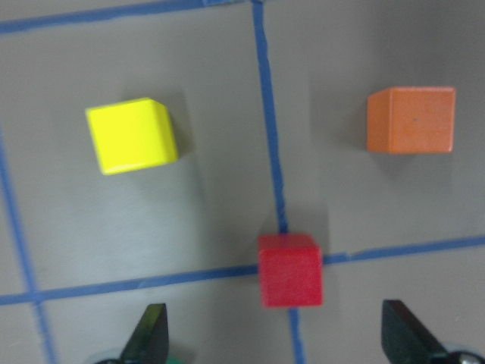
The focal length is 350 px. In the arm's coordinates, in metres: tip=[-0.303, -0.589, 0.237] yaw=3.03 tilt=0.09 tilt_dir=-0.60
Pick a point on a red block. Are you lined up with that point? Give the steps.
Red block: at (290, 257)
Spot straight below the gripper: (274, 229)
Gap right in the image ~ 0.014 m
Gap up in the image ~ -0.014 m
Image right, in the arm's axes = (cos(yaw), sin(yaw)) = (cos(3.03), sin(3.03)) = (-0.994, 0.111)
Image up, in the arm's axes = (-sin(yaw), cos(yaw)) = (-0.111, -0.994)
Move = gap right * image right + gap up * image up = 0.014 * (-0.994, 0.111) + (-0.014) * (-0.111, -0.994) = (-0.012, 0.015) m
Target = tip + move = (-0.303, -0.589) + (-0.012, 0.015) = (-0.315, -0.574) m
Length of the move = sqrt((-0.012)**2 + 0.015**2) = 0.019 m
Lined up (within 0.02 m)? 0.019 < 0.02, so yes
